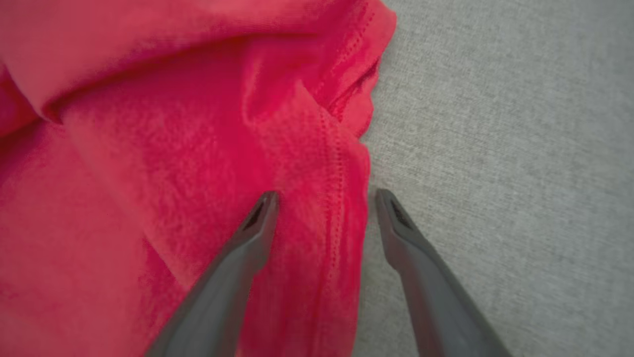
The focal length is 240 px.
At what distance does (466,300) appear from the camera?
6.0cm

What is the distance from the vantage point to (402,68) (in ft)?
0.384

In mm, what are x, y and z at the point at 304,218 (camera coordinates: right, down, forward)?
(-5, 17, 98)

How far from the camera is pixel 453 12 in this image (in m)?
0.127

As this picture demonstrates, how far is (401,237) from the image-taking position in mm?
79

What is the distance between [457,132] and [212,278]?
0.111 meters

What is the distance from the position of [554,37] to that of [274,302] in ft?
0.621

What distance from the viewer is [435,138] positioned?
0.108m

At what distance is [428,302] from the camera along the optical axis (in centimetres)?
6.2

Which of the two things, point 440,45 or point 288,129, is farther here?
point 440,45

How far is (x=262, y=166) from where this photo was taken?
0.104 meters

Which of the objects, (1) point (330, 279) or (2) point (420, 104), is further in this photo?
(2) point (420, 104)

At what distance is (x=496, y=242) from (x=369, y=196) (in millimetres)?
54

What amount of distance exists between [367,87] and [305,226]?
6.7cm

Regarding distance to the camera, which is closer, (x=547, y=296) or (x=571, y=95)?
(x=547, y=296)

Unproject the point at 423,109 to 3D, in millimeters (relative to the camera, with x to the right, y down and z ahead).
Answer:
(49, -30, 111)

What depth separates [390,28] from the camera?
0.374 ft

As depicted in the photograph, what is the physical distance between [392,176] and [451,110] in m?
0.042

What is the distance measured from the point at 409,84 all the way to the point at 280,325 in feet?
0.385

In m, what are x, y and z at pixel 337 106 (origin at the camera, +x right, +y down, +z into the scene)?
(0.009, -0.030, 0.107)

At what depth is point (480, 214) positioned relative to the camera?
9.9 centimetres
